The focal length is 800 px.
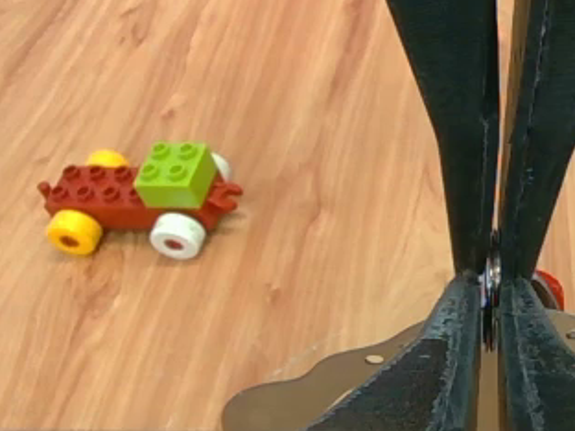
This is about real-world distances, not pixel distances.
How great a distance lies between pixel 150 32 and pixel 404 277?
12.62 inches

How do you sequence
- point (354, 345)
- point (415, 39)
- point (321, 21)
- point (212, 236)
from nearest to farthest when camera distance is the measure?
point (415, 39)
point (354, 345)
point (212, 236)
point (321, 21)

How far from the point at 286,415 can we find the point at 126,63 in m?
0.334

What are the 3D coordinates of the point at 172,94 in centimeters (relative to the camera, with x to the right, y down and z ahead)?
(-7.6, -8.4, 58.5)

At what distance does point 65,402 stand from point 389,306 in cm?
16.7

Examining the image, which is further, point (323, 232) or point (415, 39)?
point (323, 232)

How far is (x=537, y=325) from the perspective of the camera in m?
0.112

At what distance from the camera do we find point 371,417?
0.276 ft

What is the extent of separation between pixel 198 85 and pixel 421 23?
48.8 centimetres

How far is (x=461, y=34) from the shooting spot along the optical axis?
0.108 m

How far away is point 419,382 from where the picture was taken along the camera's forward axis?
0.308ft

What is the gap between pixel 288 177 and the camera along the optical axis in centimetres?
50.1

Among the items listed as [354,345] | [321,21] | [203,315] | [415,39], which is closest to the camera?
[415,39]

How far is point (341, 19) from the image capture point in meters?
0.595

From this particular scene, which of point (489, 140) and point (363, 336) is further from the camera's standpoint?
point (363, 336)

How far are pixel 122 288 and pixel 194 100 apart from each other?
6.11 inches

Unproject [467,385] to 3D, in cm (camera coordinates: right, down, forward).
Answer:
(2.1, 2.0, 9.4)

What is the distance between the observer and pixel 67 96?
2.010 feet

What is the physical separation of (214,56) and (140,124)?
0.250 feet

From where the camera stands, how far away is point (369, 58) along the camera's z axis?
556mm

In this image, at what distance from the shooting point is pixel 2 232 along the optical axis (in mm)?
535

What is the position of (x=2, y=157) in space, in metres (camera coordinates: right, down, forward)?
(-0.180, -0.039, 0.585)
